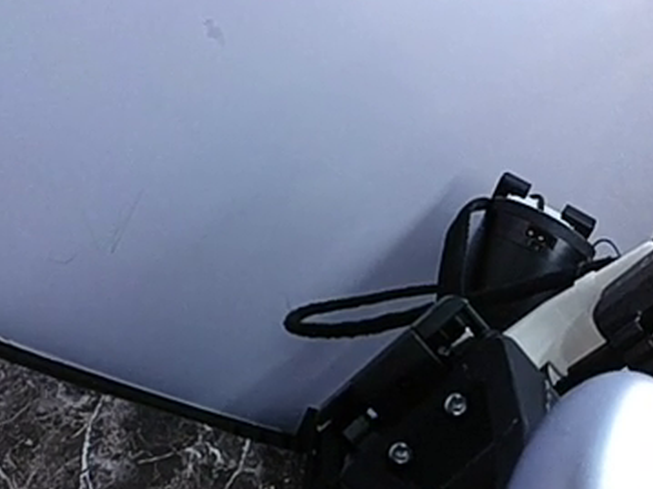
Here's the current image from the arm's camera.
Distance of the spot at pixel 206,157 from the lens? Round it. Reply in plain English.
I'd estimate 60 centimeters.

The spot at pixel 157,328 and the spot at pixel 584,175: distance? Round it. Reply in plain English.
It's about 49 centimeters.

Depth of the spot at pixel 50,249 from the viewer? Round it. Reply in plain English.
I'd say 66 centimeters.

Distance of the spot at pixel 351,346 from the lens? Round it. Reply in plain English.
It's about 69 centimeters away.

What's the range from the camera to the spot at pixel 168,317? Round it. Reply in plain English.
It's 69 centimeters away.

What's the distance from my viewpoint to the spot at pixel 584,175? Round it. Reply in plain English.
Estimated at 59 centimeters.

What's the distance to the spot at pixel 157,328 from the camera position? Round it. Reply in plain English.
About 69 centimeters from the camera.

